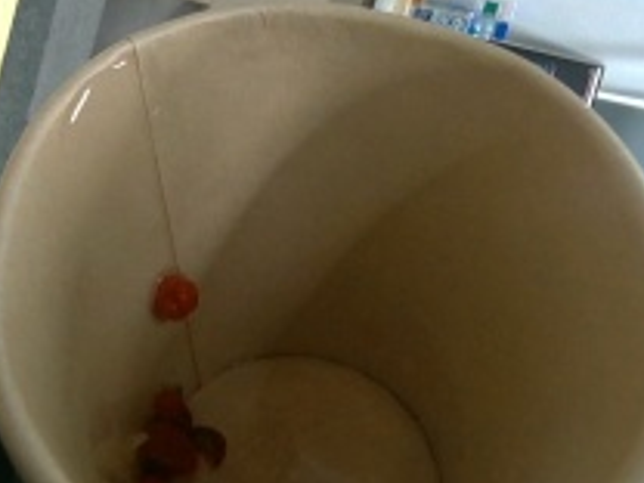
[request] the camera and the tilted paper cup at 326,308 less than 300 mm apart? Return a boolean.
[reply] true
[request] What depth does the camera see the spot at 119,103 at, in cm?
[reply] 8.6 cm
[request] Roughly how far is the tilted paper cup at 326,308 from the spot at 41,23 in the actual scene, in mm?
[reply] 1450 mm
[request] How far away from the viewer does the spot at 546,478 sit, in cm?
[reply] 8.6 cm
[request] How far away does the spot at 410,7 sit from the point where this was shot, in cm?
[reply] 145.6 cm
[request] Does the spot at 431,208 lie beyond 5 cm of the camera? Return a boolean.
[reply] true
